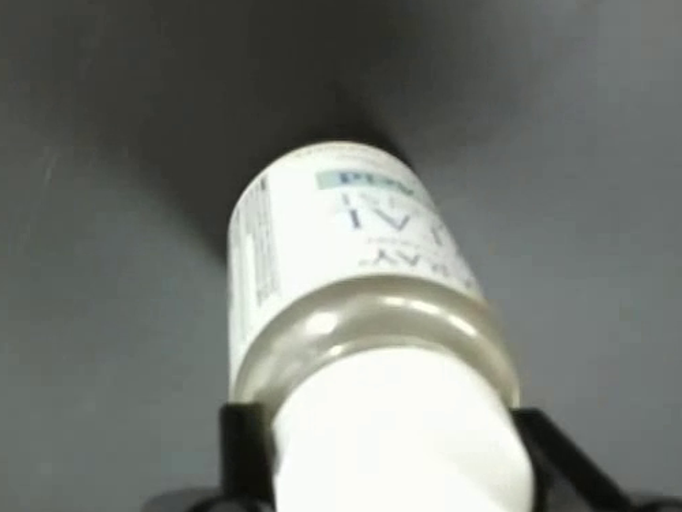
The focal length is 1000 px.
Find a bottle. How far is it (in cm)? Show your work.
Position in the image: (371, 362)
Opposite edges: (268, 413), (499, 329)
Size in the image = √((499 - 268)² + (413 - 329)²) = 246 px
Actual size ≈ 4.0 cm
Distance from the camera = focal length × actual size / size in the image = 1000 × 4.0 / 246 = 16.3 cm
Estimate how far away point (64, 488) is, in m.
0.284
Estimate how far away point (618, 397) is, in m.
0.271
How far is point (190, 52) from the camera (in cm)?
22.7
